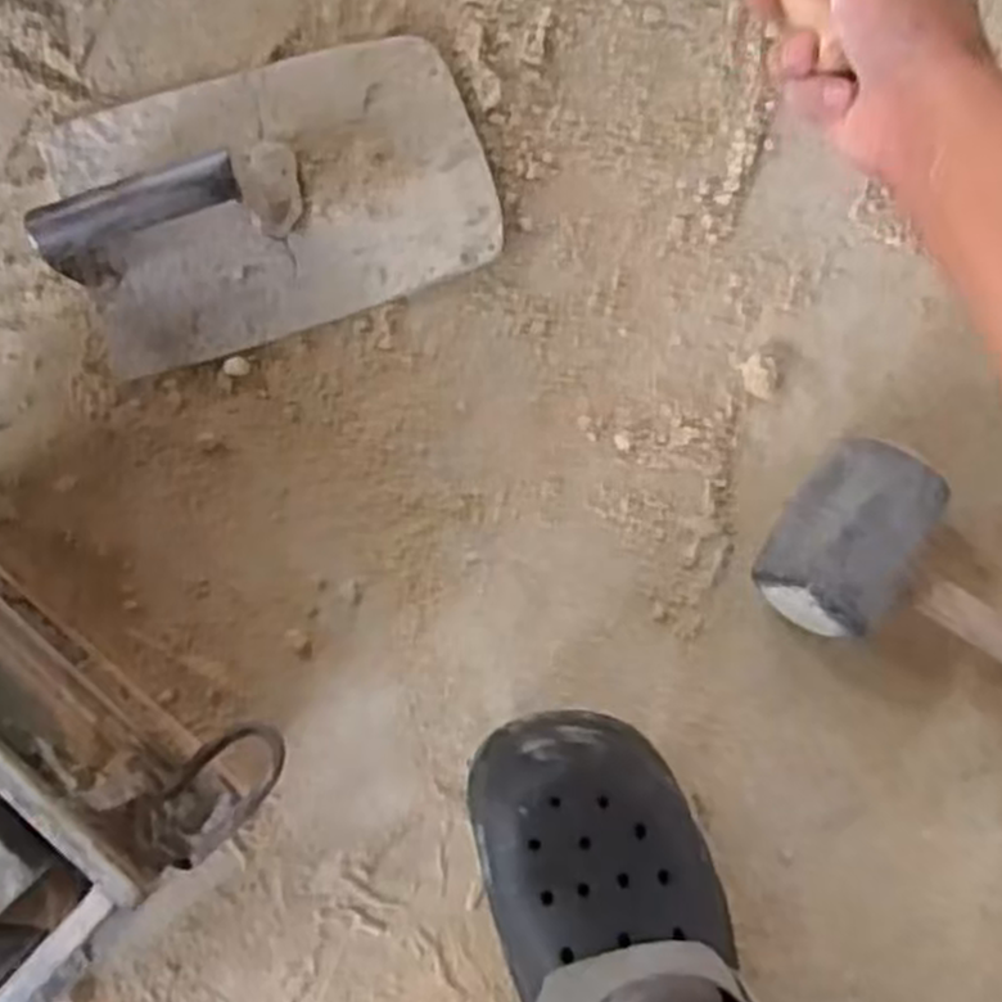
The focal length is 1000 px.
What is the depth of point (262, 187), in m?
0.47
